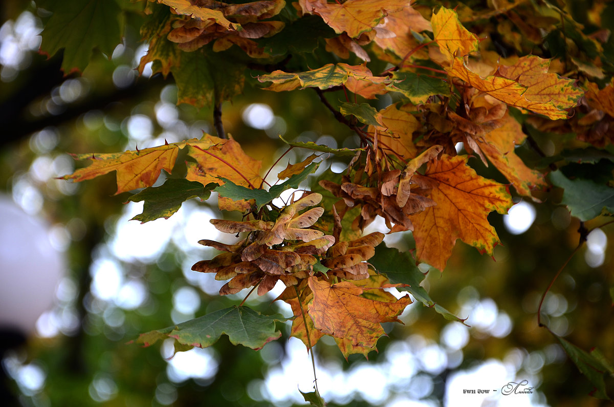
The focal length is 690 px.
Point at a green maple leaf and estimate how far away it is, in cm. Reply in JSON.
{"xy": [218, 326], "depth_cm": 50.2}
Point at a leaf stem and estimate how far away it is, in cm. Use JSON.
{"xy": [307, 339], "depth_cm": 56.6}
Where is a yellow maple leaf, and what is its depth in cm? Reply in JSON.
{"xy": [132, 165], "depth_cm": 55.3}
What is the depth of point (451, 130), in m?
0.552
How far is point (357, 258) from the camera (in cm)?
49.5
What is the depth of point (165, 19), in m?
0.587
